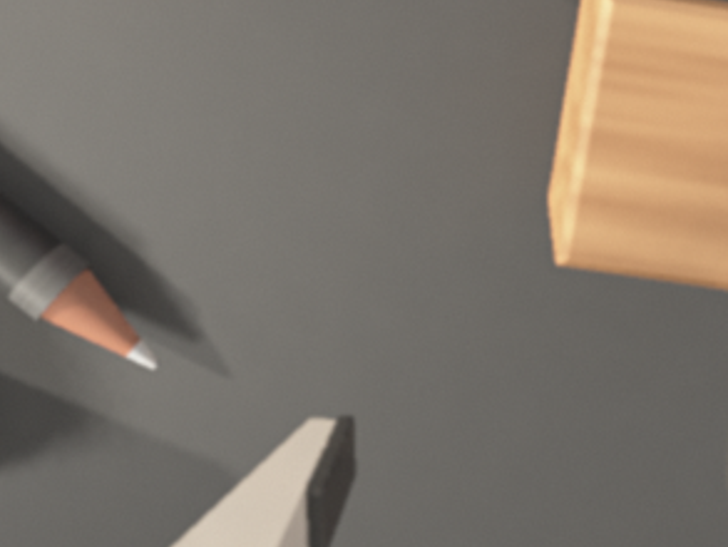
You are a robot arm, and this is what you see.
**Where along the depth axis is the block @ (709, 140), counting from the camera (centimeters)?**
It's about 12 cm away.

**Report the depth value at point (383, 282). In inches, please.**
Its depth is about 7 in.

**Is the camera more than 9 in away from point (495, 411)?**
No

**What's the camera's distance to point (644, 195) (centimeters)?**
It's about 12 cm away.

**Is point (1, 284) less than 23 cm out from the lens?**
Yes

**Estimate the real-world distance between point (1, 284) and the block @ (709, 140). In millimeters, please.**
It comes to 116 mm.

